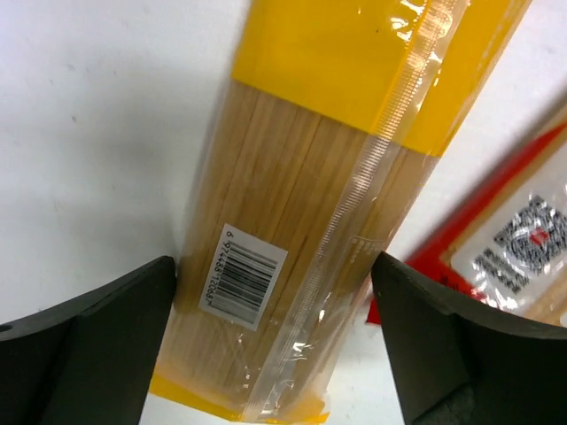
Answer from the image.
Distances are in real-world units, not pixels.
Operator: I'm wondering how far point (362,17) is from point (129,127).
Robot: That's roughly 8.9 centimeters.
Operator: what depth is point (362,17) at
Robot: I'd say 10.5 centimeters.
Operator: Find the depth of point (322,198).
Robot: The depth is 12.1 centimeters.
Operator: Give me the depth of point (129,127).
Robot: Its depth is about 12.9 centimeters.
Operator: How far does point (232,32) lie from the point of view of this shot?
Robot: I'd say 11.9 centimeters.
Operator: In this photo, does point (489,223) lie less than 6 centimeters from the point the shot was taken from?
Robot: No.
